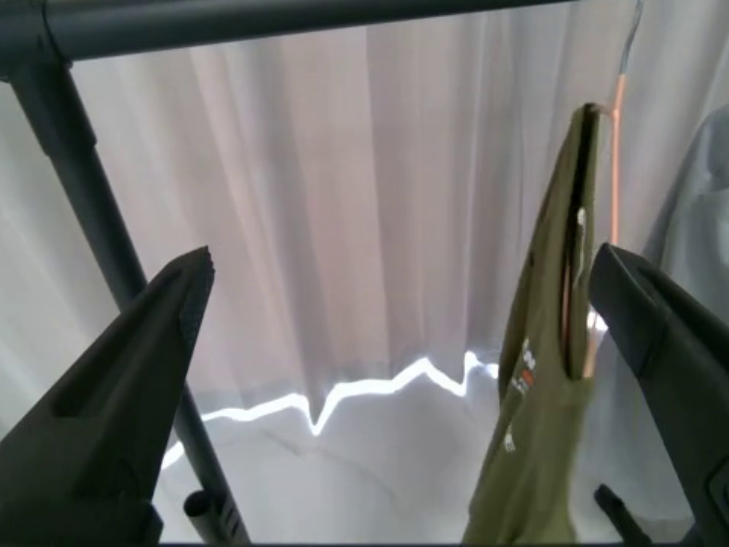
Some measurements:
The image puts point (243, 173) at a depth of one hundred centimetres.
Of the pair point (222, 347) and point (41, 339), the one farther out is point (222, 347).
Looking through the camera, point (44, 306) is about one hundred one centimetres away.
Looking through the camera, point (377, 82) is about ninety-five centimetres away.
